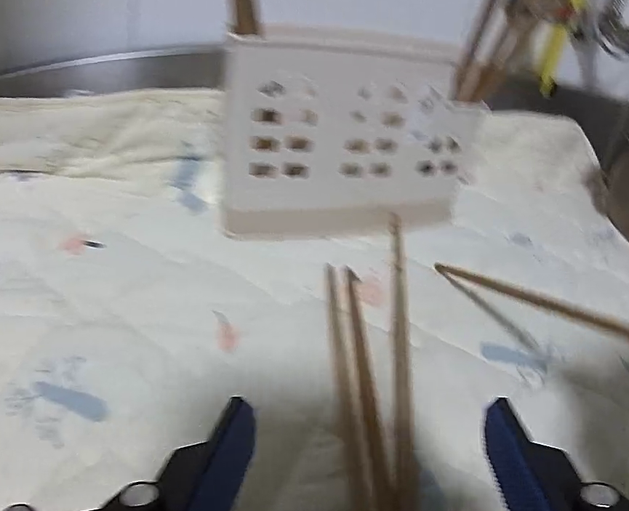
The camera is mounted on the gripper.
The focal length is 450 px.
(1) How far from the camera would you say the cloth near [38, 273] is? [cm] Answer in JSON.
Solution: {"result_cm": 26.5}
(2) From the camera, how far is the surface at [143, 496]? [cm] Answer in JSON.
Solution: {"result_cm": 6.8}
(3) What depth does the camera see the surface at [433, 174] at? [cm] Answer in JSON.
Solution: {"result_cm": 33.4}
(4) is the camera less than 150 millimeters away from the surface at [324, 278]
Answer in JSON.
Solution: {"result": false}
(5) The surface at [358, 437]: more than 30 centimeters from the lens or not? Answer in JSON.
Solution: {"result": false}
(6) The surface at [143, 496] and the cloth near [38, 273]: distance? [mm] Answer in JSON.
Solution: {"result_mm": 254}
